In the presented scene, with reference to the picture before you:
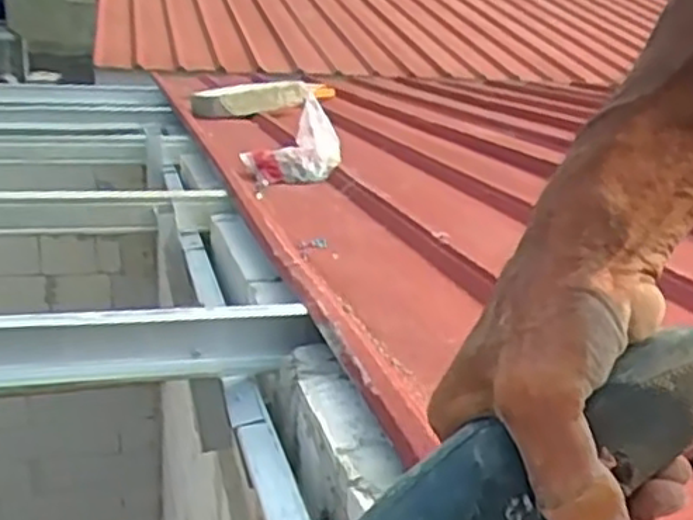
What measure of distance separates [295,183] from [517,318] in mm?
1536

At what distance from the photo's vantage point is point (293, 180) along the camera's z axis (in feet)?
5.93

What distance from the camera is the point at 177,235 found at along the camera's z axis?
5.045 feet

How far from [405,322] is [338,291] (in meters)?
0.12

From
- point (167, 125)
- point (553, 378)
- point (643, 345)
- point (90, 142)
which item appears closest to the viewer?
point (553, 378)

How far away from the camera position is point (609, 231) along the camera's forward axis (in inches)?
11.92

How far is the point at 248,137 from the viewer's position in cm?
290.1

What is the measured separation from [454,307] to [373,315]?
109mm

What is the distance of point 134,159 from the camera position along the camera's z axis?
2.33m

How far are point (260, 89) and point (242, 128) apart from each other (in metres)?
0.15

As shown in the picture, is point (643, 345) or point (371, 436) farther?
point (371, 436)

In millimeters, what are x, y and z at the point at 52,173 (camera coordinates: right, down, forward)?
(-798, -235, 2285)

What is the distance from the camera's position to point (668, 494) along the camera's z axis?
0.31 metres

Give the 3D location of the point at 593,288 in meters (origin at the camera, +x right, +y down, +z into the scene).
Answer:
(0.086, 0.010, 0.290)

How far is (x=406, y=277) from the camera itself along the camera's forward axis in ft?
3.94

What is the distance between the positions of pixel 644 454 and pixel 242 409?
2.125 ft

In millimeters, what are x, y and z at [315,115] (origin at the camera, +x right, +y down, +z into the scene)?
(-70, -327, 1900)

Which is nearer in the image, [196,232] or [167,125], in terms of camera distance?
[196,232]

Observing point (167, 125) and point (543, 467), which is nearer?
point (543, 467)

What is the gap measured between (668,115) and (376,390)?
495 millimetres

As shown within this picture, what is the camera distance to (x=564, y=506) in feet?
0.87

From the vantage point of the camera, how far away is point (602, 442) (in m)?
0.29

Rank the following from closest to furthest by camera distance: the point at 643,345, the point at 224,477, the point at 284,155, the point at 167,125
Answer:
the point at 643,345 < the point at 224,477 < the point at 284,155 < the point at 167,125
